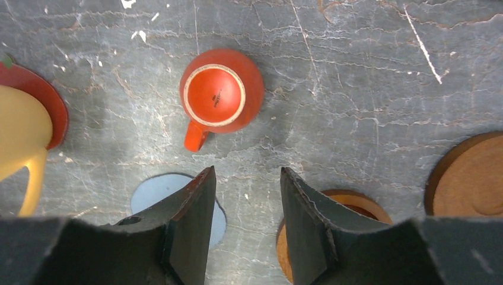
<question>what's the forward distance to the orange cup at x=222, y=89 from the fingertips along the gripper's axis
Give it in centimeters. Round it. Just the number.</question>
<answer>4</answer>
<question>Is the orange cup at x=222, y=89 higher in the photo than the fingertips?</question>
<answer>yes</answer>
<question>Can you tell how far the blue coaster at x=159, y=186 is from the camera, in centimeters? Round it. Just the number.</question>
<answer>23</answer>
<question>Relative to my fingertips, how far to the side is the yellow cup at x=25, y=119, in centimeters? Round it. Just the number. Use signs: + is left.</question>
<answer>+17</answer>
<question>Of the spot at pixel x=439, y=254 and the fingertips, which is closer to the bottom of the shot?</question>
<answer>the spot at pixel x=439, y=254</answer>
